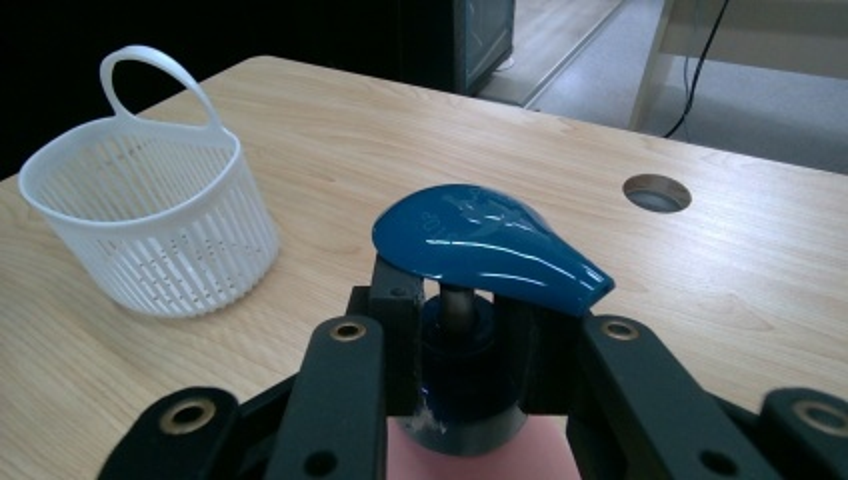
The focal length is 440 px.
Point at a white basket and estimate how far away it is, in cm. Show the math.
Location: (139, 187)
Opposite edges: (94, 120), (240, 294)
Size in the image = sqrt((240 - 94)^2 + (294 - 120)^2) = 227 px
True size ≈ 15.6 cm
Depth = focal length * true size / size in the image = 440 * 15.6 / 227 = 30.2 cm
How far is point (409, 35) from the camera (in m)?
1.38
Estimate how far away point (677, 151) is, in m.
0.38
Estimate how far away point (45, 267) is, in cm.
32.8
